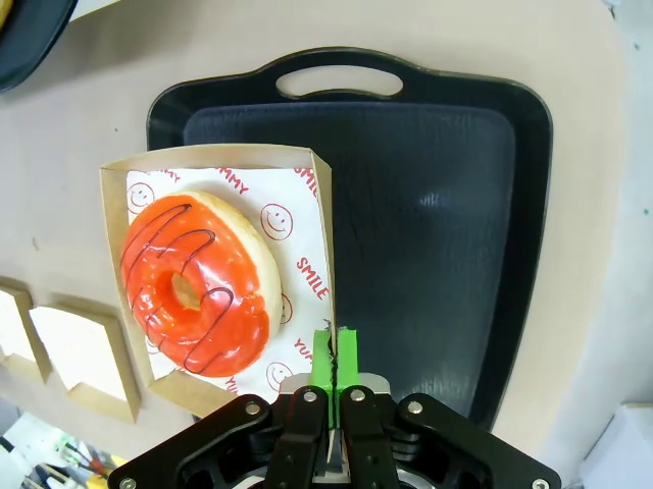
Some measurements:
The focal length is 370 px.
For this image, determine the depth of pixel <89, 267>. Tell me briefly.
Around 0.335 m.
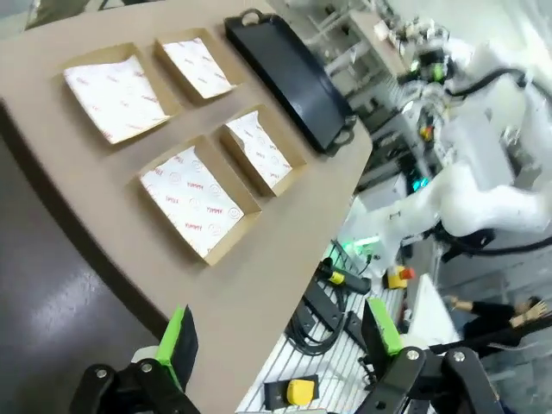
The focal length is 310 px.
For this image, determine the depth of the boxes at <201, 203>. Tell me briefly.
Around 0.421 m.
